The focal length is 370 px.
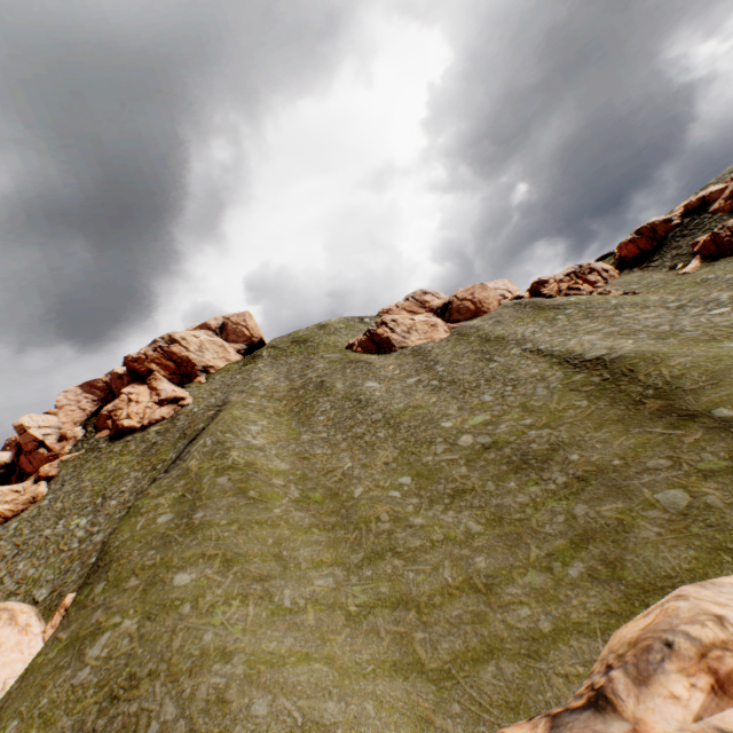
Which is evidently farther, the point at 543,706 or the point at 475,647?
the point at 475,647

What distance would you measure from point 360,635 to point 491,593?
5.95 m

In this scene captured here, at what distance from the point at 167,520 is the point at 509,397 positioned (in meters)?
27.7

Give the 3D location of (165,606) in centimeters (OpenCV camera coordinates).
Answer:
(-973, 1161, 1773)

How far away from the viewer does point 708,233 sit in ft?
153

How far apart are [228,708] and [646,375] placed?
2853 cm

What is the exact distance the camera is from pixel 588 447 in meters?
21.7

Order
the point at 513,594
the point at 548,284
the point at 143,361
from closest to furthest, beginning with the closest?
1. the point at 513,594
2. the point at 548,284
3. the point at 143,361

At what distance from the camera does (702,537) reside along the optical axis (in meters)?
14.4

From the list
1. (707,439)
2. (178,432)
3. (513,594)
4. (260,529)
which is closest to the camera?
(513,594)

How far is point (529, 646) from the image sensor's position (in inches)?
531

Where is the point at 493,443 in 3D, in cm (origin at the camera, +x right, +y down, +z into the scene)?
(906, 553, 2623)

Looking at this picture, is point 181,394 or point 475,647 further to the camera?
point 181,394

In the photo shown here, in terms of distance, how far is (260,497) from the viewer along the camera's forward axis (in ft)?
87.3

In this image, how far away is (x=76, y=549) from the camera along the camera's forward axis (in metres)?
35.2

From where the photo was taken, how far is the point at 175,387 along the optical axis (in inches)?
2446

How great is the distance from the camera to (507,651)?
1359 cm

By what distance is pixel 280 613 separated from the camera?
16.6m

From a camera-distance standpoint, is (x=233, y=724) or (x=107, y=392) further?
(x=107, y=392)

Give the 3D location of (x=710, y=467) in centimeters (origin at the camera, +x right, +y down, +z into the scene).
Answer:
(1576, 464, 1678)

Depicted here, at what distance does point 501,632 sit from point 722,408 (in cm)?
1663

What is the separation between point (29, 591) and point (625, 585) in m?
44.8

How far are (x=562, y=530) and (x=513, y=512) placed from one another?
280cm
